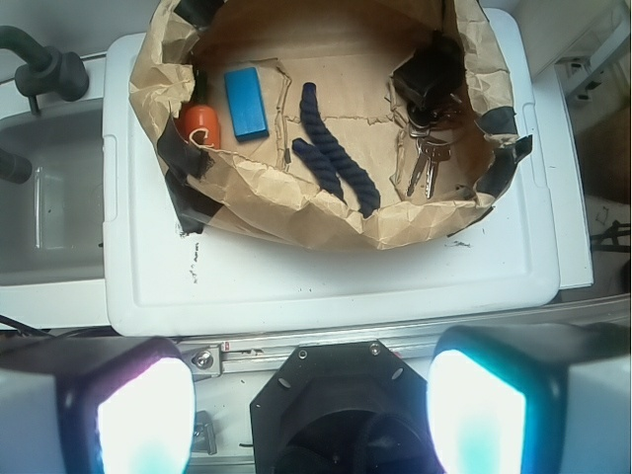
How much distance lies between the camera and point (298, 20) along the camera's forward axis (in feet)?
0.93

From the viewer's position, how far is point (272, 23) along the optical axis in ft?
0.93

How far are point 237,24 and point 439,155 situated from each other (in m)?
0.21

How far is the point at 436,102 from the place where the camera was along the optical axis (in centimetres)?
27.9

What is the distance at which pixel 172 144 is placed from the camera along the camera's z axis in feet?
0.61

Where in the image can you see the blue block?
(247, 103)

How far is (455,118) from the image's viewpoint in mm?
286

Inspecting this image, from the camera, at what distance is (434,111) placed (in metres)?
0.29

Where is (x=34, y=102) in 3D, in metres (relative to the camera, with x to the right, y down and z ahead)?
(-0.282, -0.148, 0.317)

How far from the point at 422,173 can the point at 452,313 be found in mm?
129

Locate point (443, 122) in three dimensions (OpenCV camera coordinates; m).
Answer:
(0.130, -0.107, 0.288)

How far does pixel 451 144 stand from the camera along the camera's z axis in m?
0.29

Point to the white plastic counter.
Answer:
[326, 276]

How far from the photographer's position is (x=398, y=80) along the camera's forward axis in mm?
283

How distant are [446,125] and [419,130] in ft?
0.08

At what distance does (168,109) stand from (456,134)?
0.24m
